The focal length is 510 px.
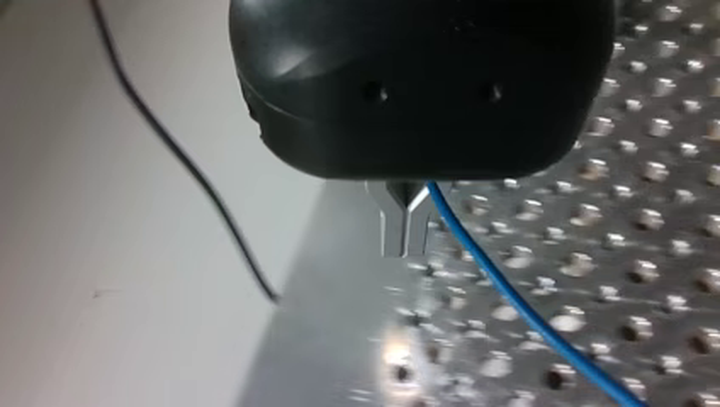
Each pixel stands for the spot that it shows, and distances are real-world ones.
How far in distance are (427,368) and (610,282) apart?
7.0 cm

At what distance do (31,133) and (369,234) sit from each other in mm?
265

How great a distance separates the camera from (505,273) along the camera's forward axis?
0.192m

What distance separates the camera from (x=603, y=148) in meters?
0.203

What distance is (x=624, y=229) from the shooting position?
185mm

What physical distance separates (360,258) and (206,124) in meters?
0.135

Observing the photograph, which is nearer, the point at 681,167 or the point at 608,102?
the point at 681,167

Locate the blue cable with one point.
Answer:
(510, 295)

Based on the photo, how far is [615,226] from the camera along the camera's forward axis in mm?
187

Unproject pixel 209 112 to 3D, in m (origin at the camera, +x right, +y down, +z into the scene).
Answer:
(-0.089, -0.061, 0.294)

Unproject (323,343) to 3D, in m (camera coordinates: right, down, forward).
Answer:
(-0.017, 0.049, 0.202)

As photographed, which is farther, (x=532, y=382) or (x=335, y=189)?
(x=335, y=189)

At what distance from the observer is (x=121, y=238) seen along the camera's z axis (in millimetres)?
269

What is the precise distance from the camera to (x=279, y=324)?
0.213 m

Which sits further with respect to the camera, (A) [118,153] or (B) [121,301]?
(A) [118,153]

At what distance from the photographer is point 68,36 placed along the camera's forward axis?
1.280 feet

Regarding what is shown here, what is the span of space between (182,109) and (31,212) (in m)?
0.108

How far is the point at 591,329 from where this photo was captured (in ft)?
0.567
